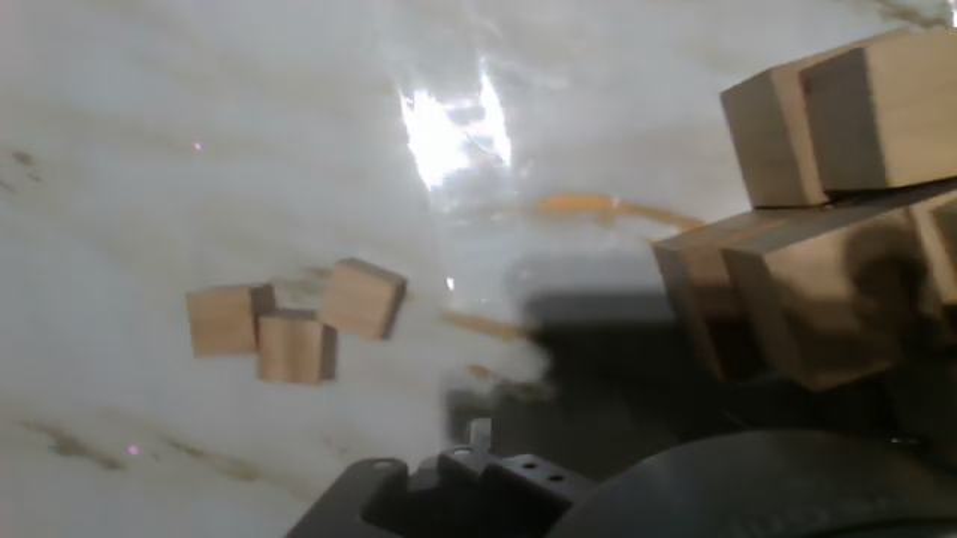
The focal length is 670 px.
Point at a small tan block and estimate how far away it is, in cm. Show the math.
Location: (225, 308)
Edge pixels: (229, 288), (235, 353)
Size in pixels = sqrt((235 - 229)^2 + (353 - 288)^2) = 65 px
True size: about 3.1 cm
Depth = focal length * true size / size in pixels = 670 * 3.1 / 65 = 32.0 cm
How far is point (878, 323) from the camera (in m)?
0.225
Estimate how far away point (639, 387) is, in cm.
34.2
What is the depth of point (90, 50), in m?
0.335
